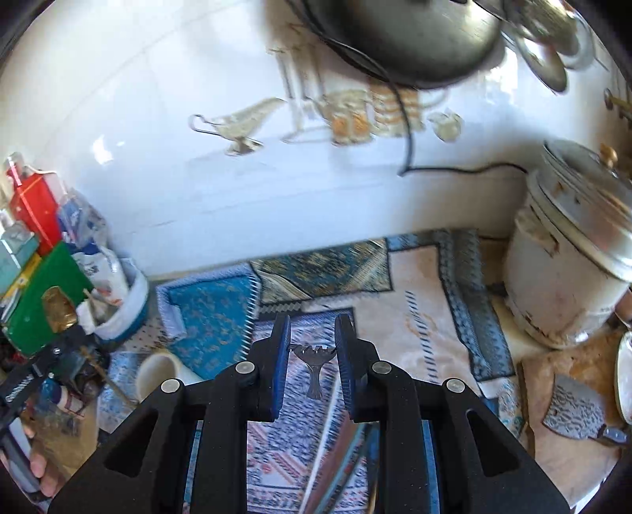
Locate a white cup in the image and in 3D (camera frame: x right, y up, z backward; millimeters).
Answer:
[158,372], at (-222, -164, -283)

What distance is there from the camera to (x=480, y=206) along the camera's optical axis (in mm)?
337

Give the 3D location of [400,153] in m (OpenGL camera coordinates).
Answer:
(0.126, 0.148, -0.295)

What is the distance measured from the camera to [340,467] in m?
0.222

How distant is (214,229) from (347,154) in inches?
9.94

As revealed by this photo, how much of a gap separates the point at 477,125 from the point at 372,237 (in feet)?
0.838

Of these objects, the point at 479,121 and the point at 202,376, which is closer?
the point at 479,121

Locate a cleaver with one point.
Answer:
(573,407)

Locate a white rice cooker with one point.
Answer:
[573, 257]

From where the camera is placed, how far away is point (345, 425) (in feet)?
0.861

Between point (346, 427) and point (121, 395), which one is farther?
point (121, 395)

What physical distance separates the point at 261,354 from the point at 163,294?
47.5 centimetres

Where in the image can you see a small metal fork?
(313,362)

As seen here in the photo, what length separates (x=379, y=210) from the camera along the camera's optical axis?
1.192 feet

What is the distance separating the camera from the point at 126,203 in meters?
0.357

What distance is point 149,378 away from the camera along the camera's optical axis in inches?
10.81

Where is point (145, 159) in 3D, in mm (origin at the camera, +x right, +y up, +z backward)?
(-262, 162, -301)

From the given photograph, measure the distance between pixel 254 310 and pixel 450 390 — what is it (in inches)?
15.78

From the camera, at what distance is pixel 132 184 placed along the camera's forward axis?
330mm

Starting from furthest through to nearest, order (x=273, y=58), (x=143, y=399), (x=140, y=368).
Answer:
(x=140, y=368), (x=143, y=399), (x=273, y=58)

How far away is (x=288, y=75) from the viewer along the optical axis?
230 mm
